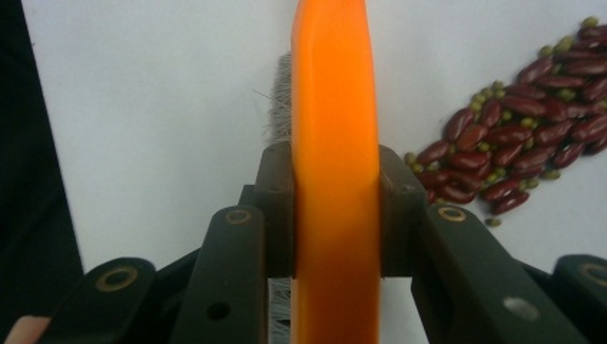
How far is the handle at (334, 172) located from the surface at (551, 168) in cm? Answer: 10.5
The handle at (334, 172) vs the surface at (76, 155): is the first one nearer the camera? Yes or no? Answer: Yes.
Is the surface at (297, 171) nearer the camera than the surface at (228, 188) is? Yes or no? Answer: Yes.
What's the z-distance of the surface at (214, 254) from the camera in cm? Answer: 6.1
